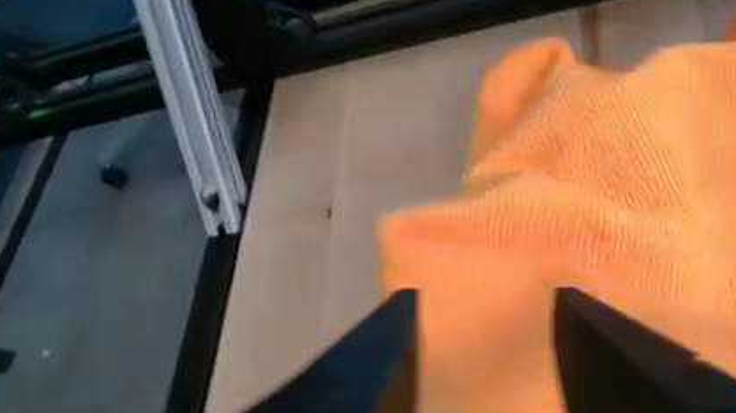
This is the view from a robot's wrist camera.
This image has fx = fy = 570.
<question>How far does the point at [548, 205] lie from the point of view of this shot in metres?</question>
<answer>0.171</answer>
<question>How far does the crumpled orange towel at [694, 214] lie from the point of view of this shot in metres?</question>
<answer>0.176</answer>
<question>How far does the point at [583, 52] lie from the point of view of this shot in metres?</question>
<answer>0.282</answer>
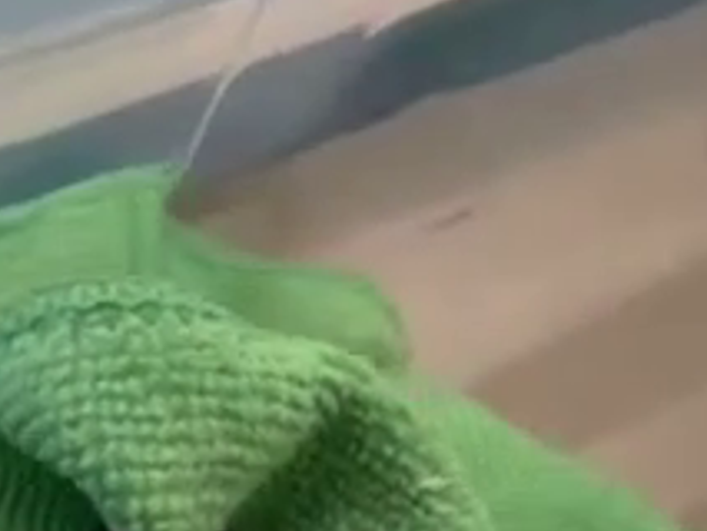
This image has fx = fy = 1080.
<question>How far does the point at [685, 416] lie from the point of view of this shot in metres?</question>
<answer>0.300</answer>
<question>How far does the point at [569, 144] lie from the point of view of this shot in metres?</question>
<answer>0.306</answer>
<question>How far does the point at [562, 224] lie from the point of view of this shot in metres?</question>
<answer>0.300</answer>
